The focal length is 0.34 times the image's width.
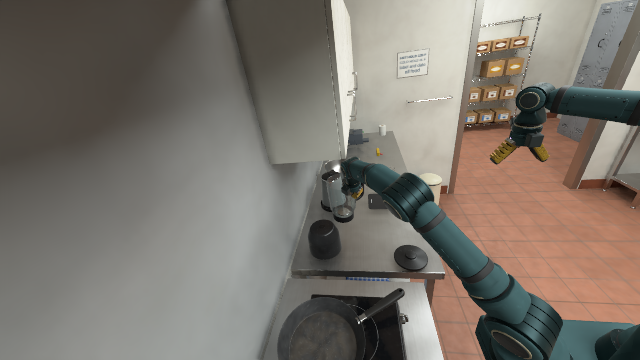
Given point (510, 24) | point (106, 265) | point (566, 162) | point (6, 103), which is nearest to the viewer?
point (6, 103)

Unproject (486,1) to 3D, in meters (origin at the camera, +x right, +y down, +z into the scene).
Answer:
(2.749, -2.947, 3.895)

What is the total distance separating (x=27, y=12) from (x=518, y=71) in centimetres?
548.9

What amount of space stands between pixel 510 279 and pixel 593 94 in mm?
473

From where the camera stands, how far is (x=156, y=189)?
1.486 ft

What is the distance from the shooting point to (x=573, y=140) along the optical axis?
3.71 m

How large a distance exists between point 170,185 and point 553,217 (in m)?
3.30

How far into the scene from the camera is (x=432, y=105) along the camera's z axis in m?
2.49

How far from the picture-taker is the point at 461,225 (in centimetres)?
246.9

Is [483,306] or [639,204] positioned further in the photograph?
[639,204]

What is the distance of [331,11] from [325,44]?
0.282 ft

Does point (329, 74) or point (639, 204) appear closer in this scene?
point (329, 74)

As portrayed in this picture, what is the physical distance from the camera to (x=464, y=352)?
1508 millimetres

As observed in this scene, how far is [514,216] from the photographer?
8.118ft

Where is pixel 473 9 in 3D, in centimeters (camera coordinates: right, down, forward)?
(133.9, -148.8, 205.9)

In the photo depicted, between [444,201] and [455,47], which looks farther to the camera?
[444,201]

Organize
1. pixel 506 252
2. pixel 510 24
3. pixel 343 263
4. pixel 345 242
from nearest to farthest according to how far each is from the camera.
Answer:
pixel 343 263 → pixel 345 242 → pixel 506 252 → pixel 510 24

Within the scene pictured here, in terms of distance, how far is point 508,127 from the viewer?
177.30 inches

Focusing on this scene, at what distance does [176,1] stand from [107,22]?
0.682ft

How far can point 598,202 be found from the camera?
248.0 centimetres

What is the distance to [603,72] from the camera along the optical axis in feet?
10.49

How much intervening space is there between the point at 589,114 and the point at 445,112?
214.3 centimetres

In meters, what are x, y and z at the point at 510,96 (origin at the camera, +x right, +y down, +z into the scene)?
(3.377, -1.480, 4.183)
